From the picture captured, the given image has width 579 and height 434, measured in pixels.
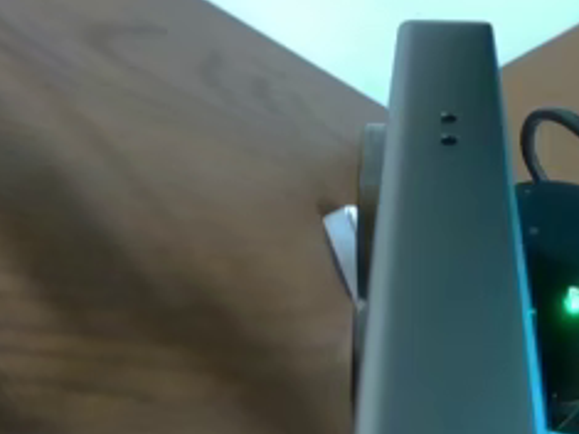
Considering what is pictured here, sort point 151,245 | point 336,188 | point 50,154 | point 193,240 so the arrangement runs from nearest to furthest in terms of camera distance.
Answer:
point 50,154 < point 151,245 < point 193,240 < point 336,188

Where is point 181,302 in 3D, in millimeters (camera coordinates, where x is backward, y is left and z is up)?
(-513, 63, -52)

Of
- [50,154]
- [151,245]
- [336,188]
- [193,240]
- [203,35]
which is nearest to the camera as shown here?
[50,154]

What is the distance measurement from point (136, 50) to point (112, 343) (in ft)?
0.84

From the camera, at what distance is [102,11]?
596 mm

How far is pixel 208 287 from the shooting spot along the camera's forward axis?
21.63 inches

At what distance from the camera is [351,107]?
40.17 inches

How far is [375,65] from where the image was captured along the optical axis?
1014 mm

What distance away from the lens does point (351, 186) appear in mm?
887

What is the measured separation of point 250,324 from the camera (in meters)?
0.57

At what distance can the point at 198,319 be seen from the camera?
1.716ft

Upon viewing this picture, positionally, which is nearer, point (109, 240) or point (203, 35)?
point (109, 240)

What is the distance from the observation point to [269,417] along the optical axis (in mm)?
540

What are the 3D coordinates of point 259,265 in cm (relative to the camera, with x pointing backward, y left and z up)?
(-62.2, 2.0, -3.6)

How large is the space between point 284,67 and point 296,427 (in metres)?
0.44

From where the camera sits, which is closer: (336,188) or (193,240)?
(193,240)

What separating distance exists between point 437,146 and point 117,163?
1.456 feet

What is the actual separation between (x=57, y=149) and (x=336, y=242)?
32.5 centimetres

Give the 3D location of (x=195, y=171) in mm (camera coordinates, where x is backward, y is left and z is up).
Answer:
(-608, 65, 33)

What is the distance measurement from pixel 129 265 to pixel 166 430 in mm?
98

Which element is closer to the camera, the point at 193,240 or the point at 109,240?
the point at 109,240

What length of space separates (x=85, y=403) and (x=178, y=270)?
0.14 metres

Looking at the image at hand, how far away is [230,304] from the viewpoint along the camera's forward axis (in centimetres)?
56.4
